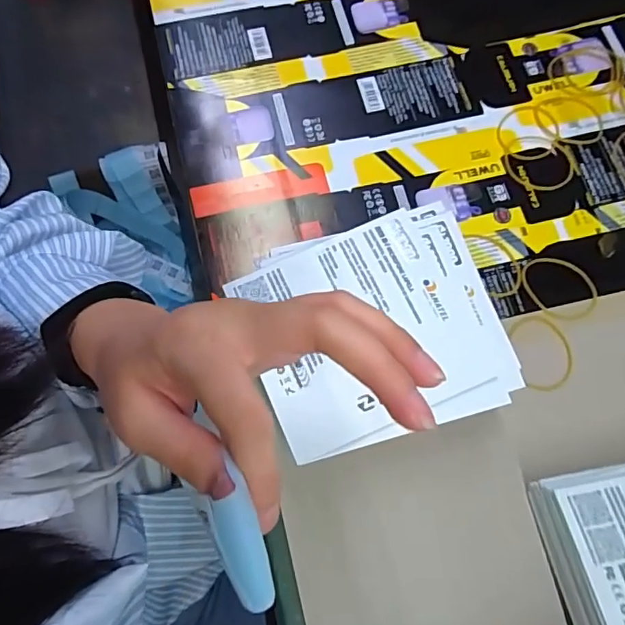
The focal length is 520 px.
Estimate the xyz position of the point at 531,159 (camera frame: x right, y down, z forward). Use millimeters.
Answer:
(159, -114, 400)

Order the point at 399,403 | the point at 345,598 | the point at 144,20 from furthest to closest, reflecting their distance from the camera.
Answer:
the point at 144,20, the point at 345,598, the point at 399,403

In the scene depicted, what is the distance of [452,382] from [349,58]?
10.78 inches

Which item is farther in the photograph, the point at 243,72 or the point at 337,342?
the point at 243,72

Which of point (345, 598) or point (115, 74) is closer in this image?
point (345, 598)

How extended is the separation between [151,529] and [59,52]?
1.480 m

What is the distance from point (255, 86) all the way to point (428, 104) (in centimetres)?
13.6

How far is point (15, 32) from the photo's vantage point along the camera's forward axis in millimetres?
1400

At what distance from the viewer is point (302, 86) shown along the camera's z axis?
0.407 m

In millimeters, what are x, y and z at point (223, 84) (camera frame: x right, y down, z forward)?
(-72, -179, 402)

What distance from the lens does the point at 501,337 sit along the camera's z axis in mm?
310

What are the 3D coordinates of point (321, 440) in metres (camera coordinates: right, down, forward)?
(0.003, 0.069, 0.286)

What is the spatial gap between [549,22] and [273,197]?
10.62 inches

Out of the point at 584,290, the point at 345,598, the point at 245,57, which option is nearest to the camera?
the point at 345,598

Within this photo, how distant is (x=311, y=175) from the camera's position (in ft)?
1.265

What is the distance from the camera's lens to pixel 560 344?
366mm

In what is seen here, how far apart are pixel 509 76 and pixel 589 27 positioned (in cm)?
7.9

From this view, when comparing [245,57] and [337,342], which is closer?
[337,342]

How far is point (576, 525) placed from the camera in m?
0.301

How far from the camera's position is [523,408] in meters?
0.349

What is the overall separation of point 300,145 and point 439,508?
271 millimetres

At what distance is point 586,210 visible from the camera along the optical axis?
391mm

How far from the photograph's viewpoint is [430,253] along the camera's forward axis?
1.039 feet
